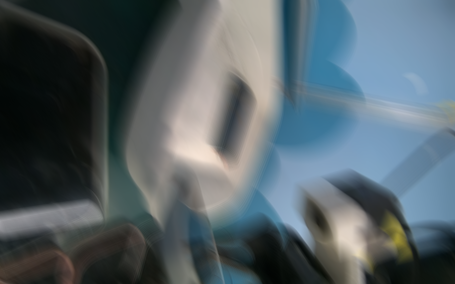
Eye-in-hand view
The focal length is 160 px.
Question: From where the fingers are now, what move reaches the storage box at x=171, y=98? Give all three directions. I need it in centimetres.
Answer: Reaching the storage box at x=171, y=98 means the fingers travel 3.6 cm left, 7.0 cm up and 5.2 cm forward.

